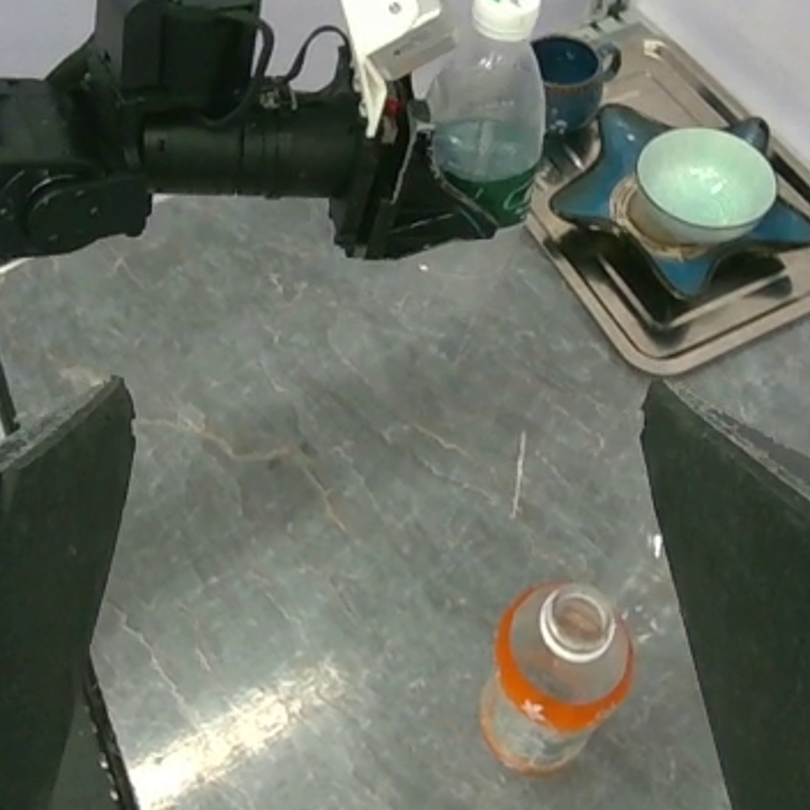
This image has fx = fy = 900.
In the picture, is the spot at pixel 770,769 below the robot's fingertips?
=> Yep.
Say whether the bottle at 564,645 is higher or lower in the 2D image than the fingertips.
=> The bottle at 564,645 is lower in the 2D image.
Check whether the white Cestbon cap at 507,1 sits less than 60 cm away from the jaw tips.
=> Yep
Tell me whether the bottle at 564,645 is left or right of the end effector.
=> Right, judging by the image.
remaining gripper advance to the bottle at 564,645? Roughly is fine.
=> 0.04 m from the fingertips.
